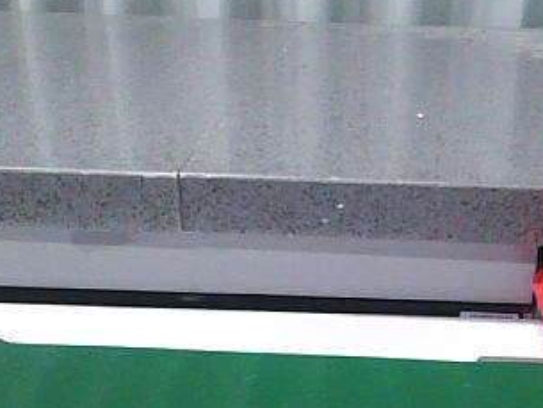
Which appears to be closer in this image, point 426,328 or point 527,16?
point 426,328

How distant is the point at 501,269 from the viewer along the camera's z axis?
546mm

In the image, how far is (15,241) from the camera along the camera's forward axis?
0.58 meters

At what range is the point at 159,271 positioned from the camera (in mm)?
584

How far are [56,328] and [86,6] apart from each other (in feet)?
1.82

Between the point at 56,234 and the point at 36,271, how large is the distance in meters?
0.03

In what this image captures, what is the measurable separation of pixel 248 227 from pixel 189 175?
47 mm

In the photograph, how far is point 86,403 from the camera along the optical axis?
353 mm

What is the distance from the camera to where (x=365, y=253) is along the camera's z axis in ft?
1.82

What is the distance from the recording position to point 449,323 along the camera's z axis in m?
0.55

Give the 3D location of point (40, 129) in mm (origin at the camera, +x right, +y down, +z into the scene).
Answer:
(-157, -50, 625)

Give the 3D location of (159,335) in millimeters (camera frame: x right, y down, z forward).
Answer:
(-69, 82, 549)

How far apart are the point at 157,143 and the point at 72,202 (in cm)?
7.5

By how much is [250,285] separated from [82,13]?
0.56 meters

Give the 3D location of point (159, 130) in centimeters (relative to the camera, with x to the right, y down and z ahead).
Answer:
(-7.7, -5.0, 62.3)

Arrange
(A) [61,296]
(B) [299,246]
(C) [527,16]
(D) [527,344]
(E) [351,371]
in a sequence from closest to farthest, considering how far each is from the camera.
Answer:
(E) [351,371] < (D) [527,344] < (B) [299,246] < (A) [61,296] < (C) [527,16]

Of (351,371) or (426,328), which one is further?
(426,328)

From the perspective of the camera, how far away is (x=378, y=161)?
1.833ft

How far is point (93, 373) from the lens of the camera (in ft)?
1.23

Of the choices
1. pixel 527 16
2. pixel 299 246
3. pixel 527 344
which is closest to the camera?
pixel 527 344

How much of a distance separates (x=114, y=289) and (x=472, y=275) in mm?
237

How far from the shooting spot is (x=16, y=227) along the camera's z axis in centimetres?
56.8
